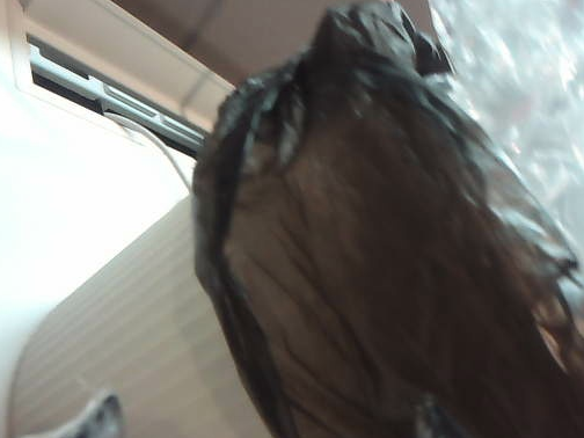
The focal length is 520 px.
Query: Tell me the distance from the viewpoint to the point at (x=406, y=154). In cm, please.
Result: 15.8
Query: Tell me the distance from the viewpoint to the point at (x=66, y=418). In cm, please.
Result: 25.3
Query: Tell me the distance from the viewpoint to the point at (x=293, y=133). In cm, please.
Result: 17.3
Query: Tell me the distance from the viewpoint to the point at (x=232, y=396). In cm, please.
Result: 20.4
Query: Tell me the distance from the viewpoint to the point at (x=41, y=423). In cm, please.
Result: 26.5
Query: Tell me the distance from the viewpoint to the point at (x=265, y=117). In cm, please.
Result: 17.9
